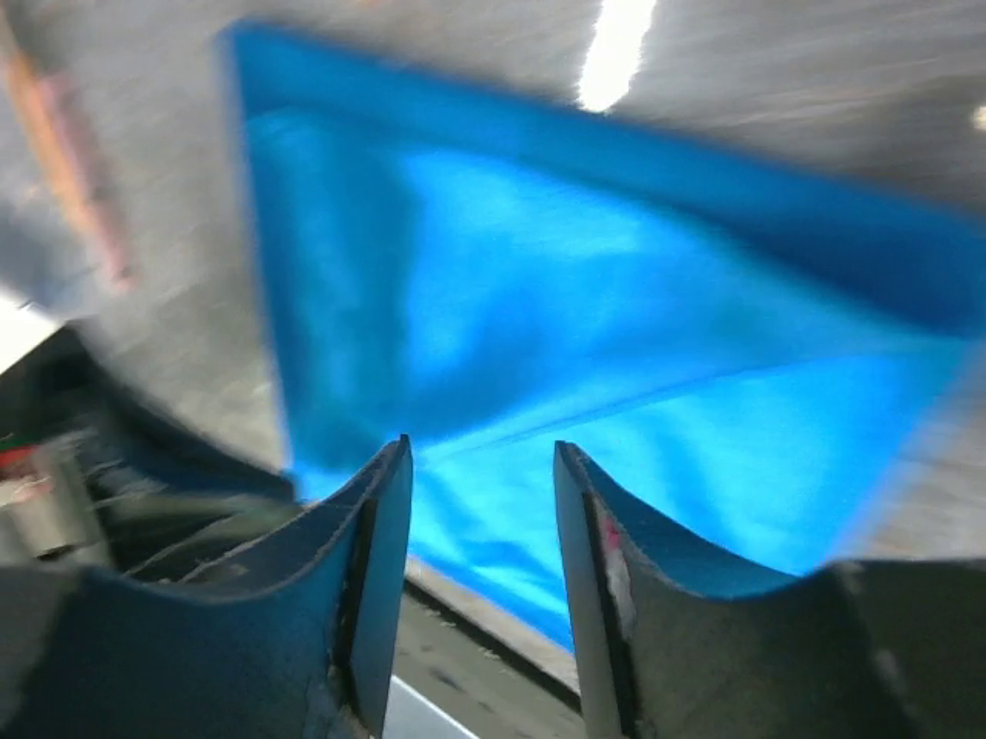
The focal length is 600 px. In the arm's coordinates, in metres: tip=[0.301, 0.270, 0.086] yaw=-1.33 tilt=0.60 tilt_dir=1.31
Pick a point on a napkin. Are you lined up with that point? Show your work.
Napkin: pixel (617, 308)
Going straight down, the gripper lands at: (588, 337)
Gap right in the image ≈ 0.008 m
Gap up in the image ≈ 0.013 m
Image right, in the arm's axes = (cos(yaw), sin(yaw)) = (cos(-1.33), sin(-1.33)) = (0.238, -0.971)
Image up, in the arm's axes = (-sin(yaw), cos(yaw)) = (0.971, 0.238)
Move = gap right × image right + gap up × image up = 0.008 × (0.238, -0.971) + 0.013 × (0.971, 0.238) = (0.015, -0.005) m
Goal = tip + move = (0.301, 0.270) + (0.015, -0.005) = (0.316, 0.265) m
Distance to move = √(0.015² + (-0.005)²) = 0.016 m
Lined up (within 0.02 m)? 0.016 < 0.02, so yes
